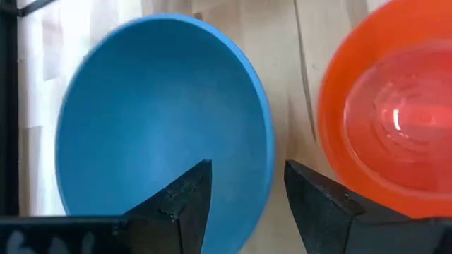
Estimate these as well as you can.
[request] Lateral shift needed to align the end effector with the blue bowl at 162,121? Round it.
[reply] Left 7 centimetres
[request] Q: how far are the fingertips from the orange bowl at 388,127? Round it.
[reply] ~10 centimetres
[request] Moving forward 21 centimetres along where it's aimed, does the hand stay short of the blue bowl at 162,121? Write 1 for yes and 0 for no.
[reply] 0
